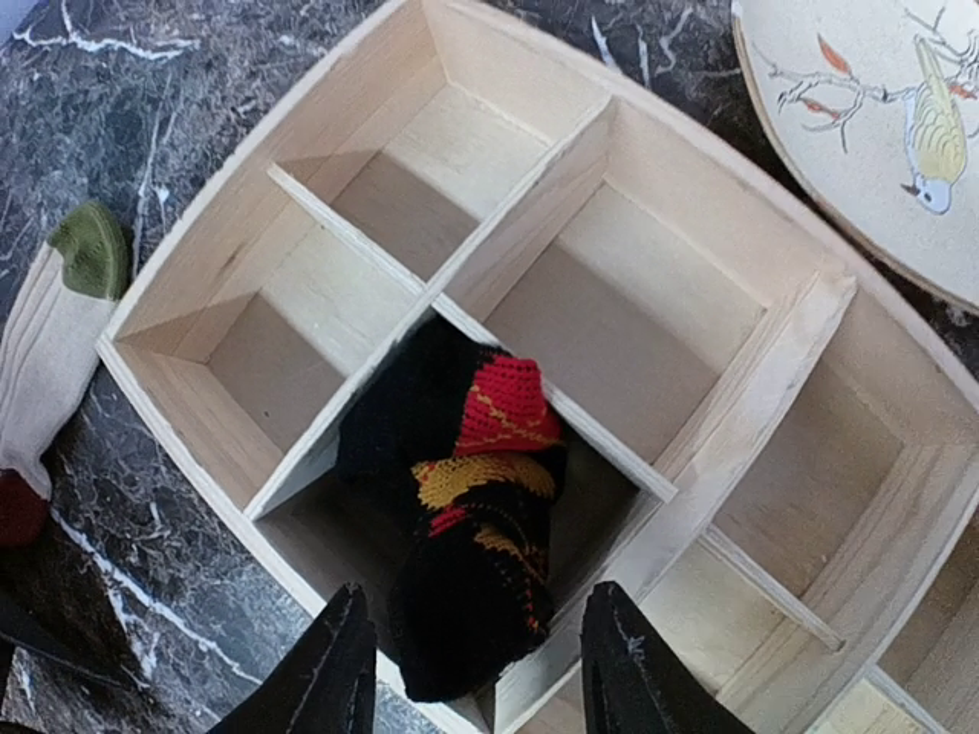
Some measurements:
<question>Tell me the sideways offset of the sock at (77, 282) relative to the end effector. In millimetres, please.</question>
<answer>188 millimetres to the left</answer>
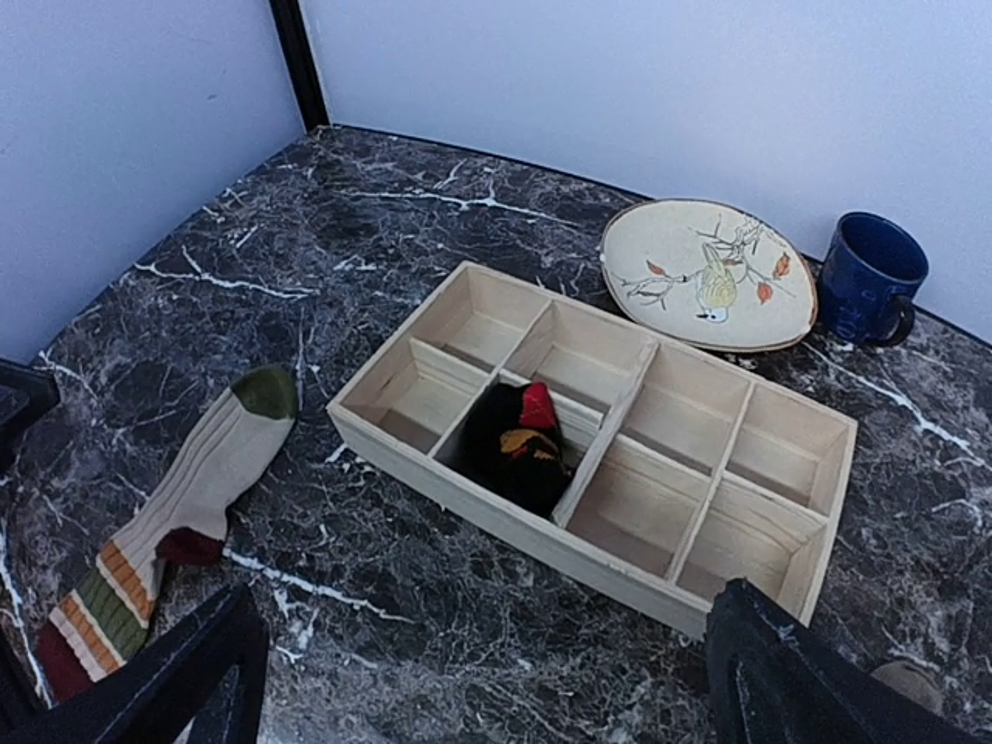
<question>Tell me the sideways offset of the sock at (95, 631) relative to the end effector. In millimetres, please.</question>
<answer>278 millimetres to the left</answer>
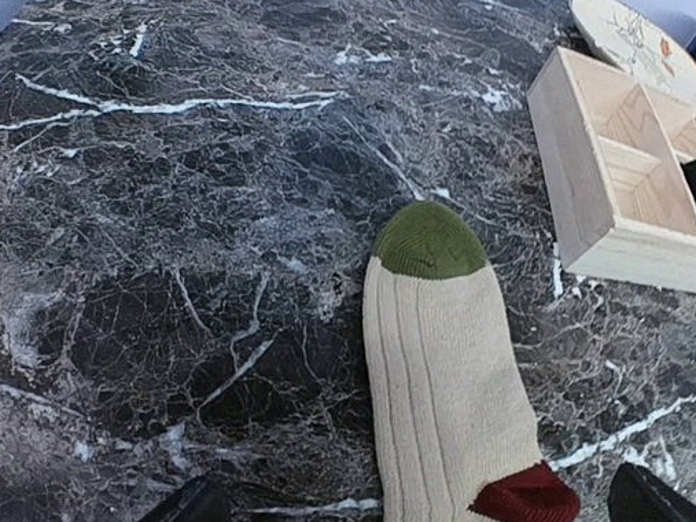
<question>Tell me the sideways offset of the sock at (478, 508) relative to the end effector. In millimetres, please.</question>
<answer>28 millimetres to the right</answer>
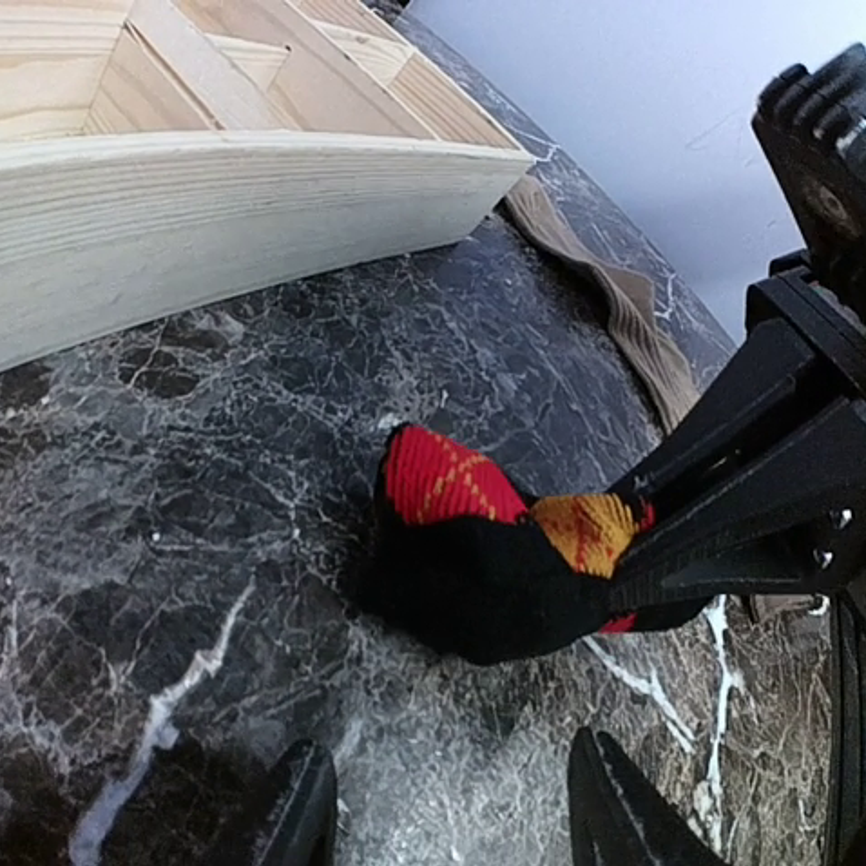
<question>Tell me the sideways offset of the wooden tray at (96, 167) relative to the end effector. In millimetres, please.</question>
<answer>59 millimetres to the left</answer>
